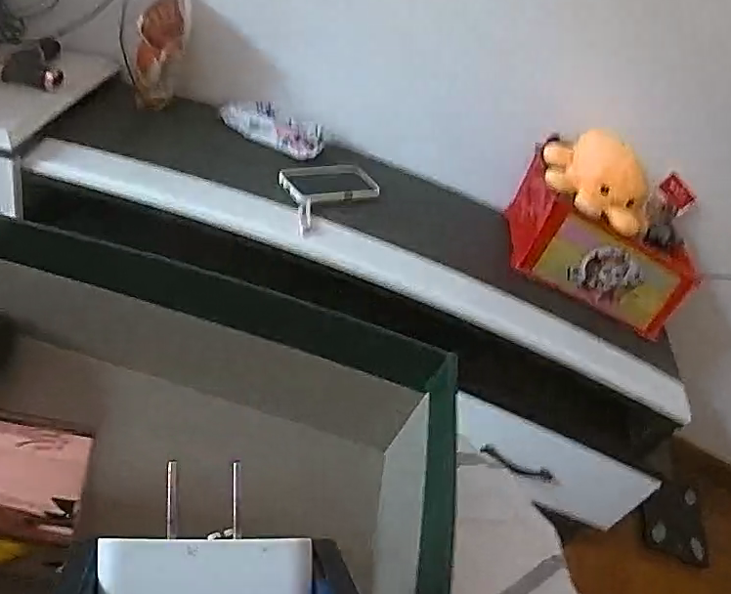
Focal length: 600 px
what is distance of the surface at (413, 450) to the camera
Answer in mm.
197 mm.
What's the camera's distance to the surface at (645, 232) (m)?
0.992 m.
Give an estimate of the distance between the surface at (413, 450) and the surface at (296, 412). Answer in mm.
47 mm.
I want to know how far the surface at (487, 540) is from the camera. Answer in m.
0.213 m.
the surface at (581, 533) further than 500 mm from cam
Yes.
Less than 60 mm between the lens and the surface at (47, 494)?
No.
